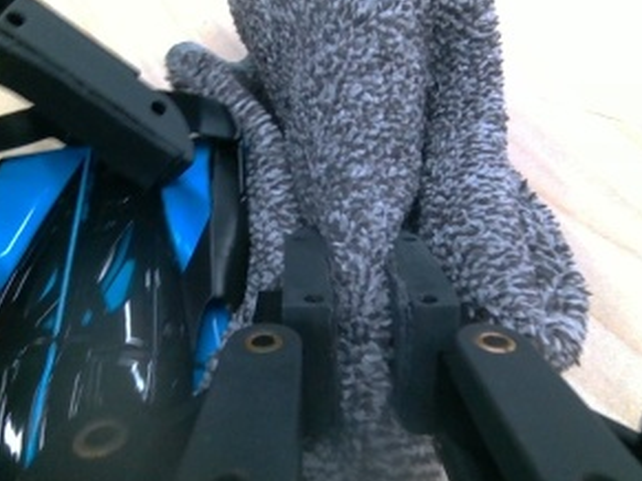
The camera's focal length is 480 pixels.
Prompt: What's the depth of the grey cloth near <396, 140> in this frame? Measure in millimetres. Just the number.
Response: 81

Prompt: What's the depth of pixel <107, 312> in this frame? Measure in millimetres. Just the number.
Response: 91

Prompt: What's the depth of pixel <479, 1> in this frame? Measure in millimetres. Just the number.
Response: 89

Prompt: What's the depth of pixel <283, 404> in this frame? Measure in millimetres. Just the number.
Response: 55

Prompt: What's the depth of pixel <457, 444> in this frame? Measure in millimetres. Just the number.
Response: 68

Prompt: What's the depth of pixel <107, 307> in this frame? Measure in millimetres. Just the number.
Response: 91

